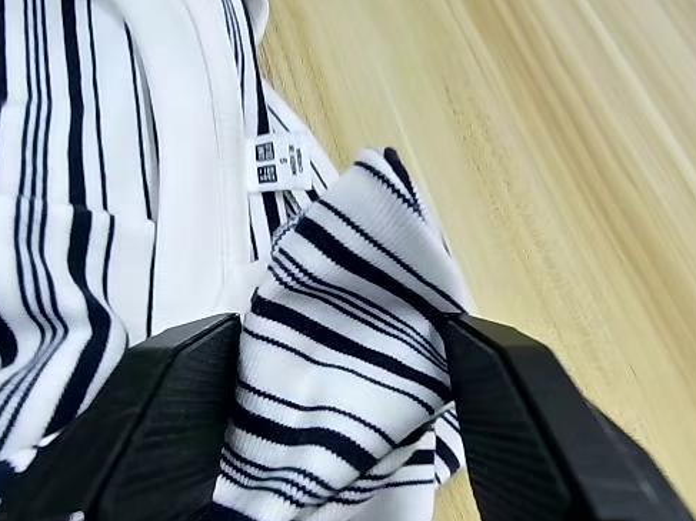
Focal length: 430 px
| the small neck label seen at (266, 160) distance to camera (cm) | 13.8 |
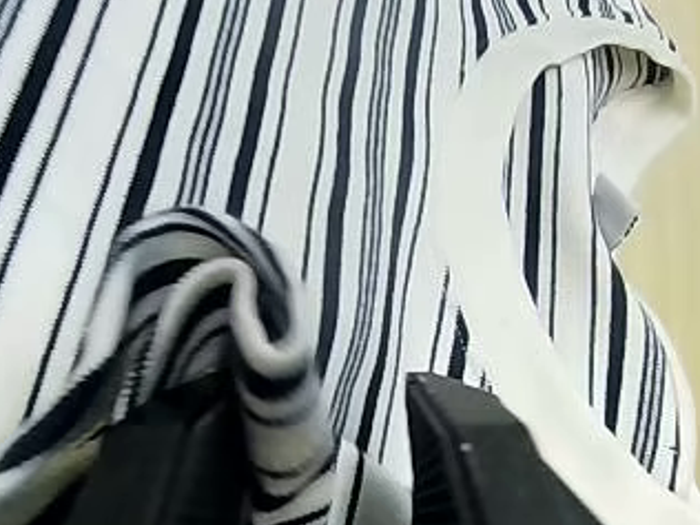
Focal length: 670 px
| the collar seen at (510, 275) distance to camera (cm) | 15.6 |
